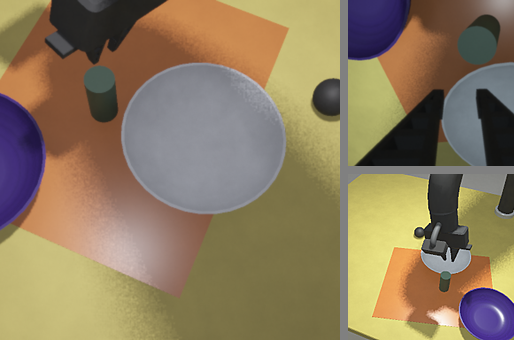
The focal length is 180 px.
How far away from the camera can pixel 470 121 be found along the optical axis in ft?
0.821

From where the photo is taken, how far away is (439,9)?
0.660 ft

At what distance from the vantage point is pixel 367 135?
36.7 cm

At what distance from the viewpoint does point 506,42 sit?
0.617 ft

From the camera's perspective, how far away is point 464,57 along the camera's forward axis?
0.477 ft

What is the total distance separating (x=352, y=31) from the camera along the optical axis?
24.8 centimetres

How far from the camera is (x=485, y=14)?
182 millimetres
